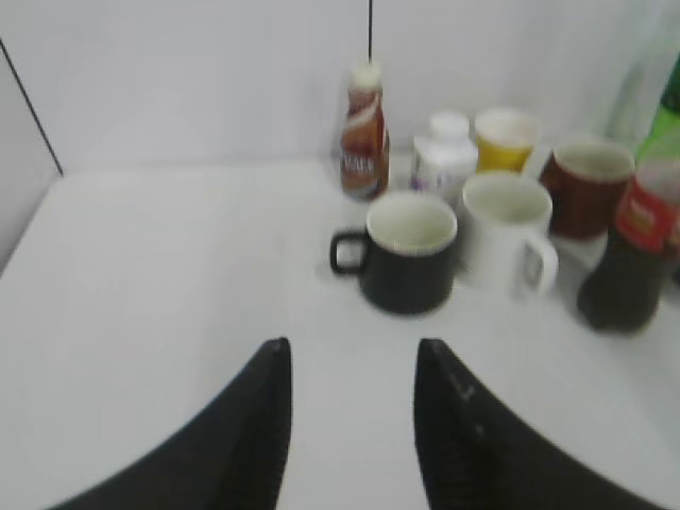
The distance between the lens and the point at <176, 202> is 61.4 centimetres.
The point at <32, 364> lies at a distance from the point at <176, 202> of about 23.4 centimetres.
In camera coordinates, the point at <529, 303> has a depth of 49.1 centimetres.
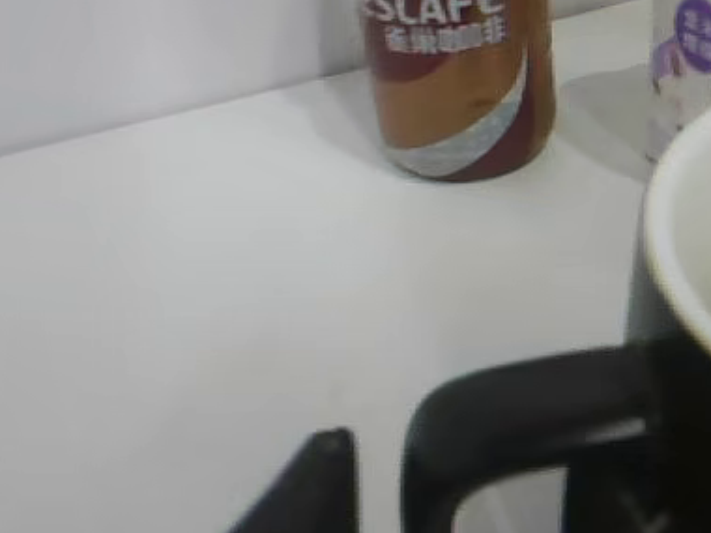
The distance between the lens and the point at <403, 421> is 19.9 centimetres.
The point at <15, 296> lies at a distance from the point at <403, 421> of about 12.5 centimetres.
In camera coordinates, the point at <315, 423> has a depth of 20.3 centimetres.
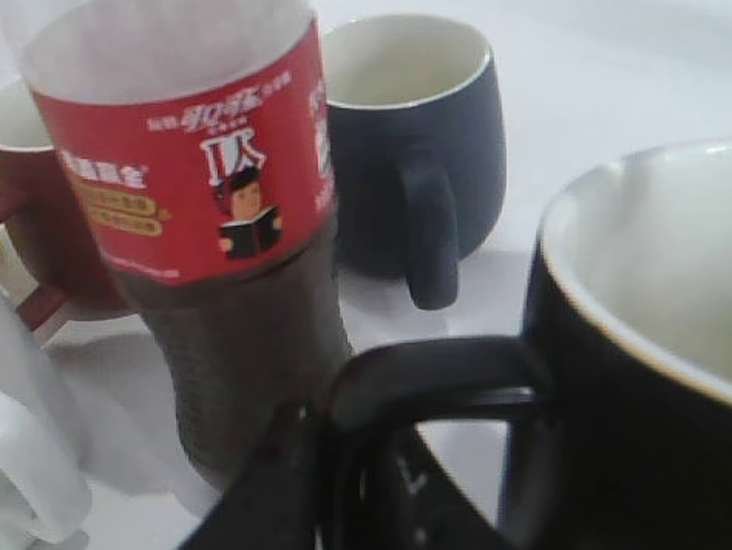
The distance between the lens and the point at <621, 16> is 47.1 centimetres.
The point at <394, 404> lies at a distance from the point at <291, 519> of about 2.0 centimetres.
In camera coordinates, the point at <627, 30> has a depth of 45.8 centimetres.
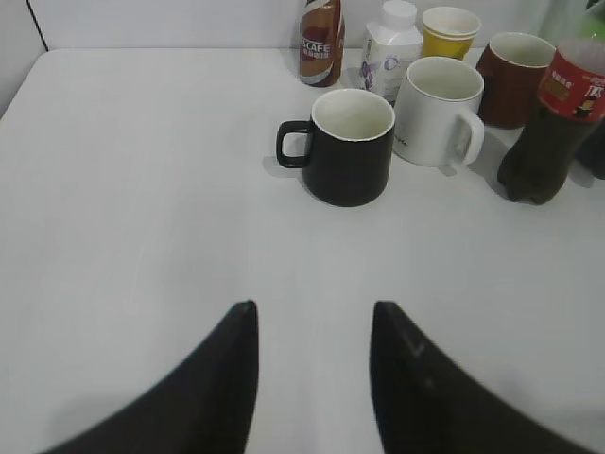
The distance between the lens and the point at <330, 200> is 46.1 centimetres.
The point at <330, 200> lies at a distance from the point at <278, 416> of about 20.9 centimetres.
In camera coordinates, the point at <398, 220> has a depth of 45.6 centimetres.
